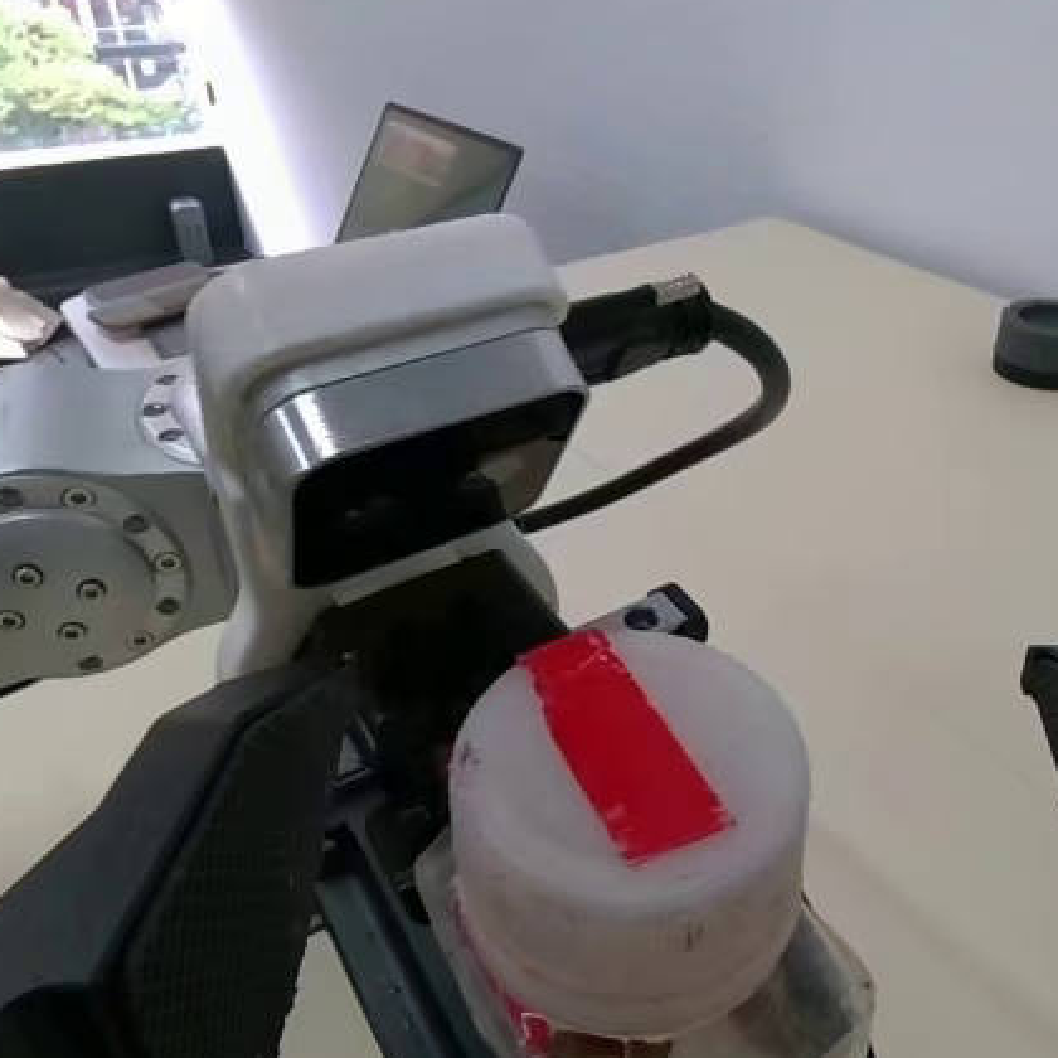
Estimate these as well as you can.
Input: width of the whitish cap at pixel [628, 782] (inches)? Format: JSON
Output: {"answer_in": 1.5}
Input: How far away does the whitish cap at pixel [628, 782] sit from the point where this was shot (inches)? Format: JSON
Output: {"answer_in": 4.3}
